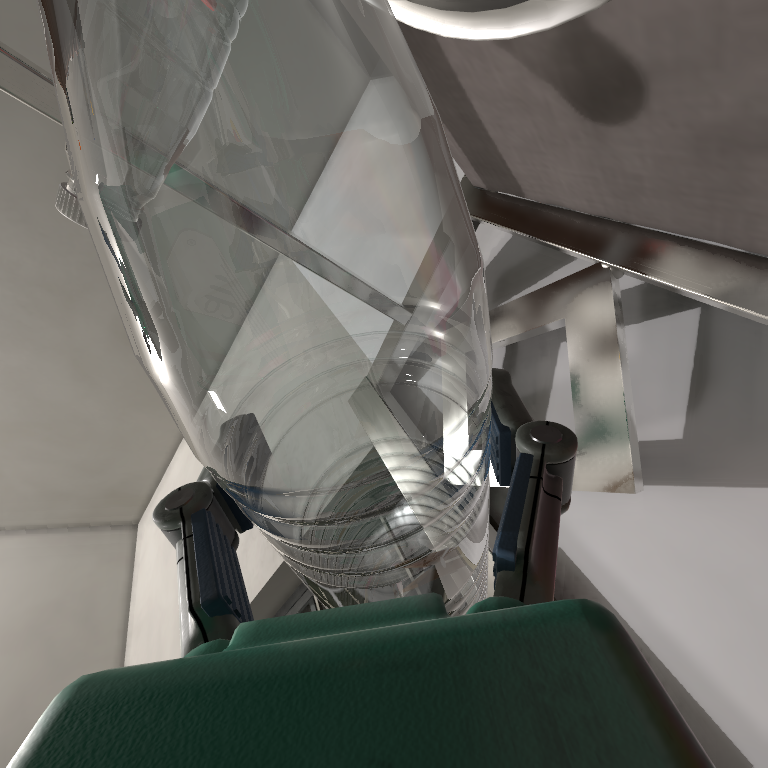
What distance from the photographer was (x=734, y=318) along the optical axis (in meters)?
0.308

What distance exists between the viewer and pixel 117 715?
3.5cm

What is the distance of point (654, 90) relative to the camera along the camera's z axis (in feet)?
0.519

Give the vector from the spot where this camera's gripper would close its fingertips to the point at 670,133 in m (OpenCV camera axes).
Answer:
(0.167, -0.157, 0.047)

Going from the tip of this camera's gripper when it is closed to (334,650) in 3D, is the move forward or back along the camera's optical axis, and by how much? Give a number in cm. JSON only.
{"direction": "back", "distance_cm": 8.9}

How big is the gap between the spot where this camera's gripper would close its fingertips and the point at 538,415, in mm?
360

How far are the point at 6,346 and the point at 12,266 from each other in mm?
299

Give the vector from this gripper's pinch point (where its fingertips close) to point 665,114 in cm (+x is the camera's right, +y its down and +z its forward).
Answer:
(15.8, -16.1, 3.9)

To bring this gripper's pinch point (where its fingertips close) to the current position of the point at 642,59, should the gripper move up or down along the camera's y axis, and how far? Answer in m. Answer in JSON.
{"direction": "up", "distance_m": 0.174}

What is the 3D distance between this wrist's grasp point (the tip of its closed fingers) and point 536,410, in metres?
0.362

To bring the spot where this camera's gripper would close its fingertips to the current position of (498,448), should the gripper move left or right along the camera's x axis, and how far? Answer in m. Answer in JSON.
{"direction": "right", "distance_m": 0.041}

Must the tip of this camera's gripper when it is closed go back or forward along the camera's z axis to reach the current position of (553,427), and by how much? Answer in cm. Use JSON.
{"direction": "back", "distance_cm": 4.2}

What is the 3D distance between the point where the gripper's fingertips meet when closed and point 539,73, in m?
0.244

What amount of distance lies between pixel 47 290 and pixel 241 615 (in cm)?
150.2

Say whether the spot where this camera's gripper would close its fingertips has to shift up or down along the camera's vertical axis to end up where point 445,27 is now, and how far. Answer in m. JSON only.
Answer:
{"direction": "up", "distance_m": 0.131}

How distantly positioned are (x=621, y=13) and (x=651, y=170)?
0.098 meters

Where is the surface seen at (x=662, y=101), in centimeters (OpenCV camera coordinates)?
(14.5, -14.7, 16.0)

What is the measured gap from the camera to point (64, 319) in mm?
1095

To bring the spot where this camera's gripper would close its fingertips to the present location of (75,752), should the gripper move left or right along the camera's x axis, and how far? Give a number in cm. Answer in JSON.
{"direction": "left", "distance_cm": 2.6}

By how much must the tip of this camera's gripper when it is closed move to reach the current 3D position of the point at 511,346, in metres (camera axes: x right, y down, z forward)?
(0.199, -0.073, 0.340)
